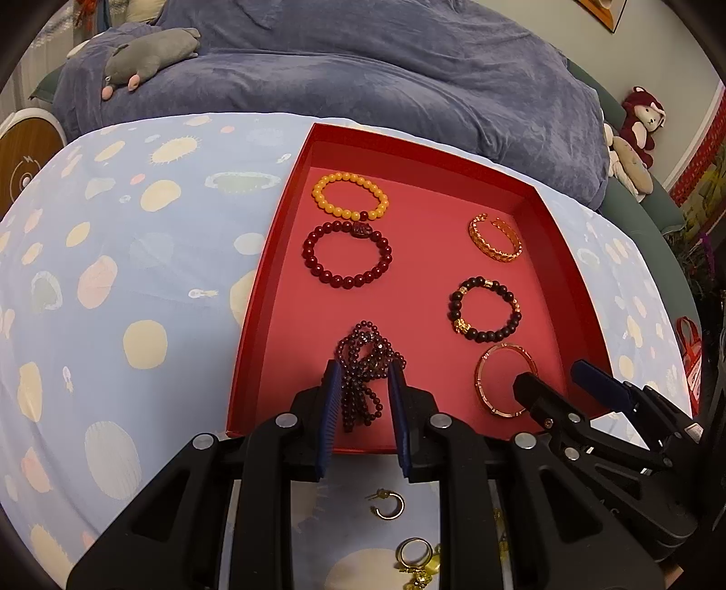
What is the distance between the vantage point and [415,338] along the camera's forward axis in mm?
177

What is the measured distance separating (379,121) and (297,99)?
234 millimetres

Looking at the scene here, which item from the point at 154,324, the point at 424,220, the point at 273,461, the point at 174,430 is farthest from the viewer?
the point at 424,220

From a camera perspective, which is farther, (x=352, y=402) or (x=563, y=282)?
(x=563, y=282)

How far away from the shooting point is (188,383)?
5.12 inches

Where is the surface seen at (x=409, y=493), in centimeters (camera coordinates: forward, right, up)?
(12.4, 2.5, -11.0)

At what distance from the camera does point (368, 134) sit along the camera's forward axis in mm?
220

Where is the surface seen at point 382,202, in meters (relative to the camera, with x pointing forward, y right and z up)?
(0.234, 0.017, 0.081)

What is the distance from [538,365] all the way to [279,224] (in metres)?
0.215

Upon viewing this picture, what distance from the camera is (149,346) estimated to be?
133mm

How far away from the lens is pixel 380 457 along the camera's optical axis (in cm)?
13.3

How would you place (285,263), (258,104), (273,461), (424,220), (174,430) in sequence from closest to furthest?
1. (273,461)
2. (174,430)
3. (285,263)
4. (424,220)
5. (258,104)

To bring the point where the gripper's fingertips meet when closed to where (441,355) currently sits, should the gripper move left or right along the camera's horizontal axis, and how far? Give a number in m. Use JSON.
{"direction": "right", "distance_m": 0.051}

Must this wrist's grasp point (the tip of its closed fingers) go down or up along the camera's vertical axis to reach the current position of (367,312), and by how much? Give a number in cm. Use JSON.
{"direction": "up", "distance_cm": 2.3}

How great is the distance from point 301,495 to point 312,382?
0.064 m

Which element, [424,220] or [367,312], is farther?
[424,220]

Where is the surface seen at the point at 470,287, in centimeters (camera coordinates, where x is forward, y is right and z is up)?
(20.7, 8.3, 0.6)

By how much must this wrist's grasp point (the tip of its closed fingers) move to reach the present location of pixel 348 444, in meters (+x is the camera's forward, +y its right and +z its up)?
(0.003, -0.008, -0.045)

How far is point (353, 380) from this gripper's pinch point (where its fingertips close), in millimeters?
22

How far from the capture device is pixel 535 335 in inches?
7.91

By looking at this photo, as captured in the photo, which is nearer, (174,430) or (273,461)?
(273,461)

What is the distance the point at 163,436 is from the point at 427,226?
0.253 m

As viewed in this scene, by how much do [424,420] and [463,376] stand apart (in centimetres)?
9.9

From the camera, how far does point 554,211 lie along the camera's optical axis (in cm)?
34.5

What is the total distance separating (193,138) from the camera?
25.8 centimetres

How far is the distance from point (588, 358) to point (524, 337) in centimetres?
6.1

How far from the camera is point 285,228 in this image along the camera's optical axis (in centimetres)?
17.7
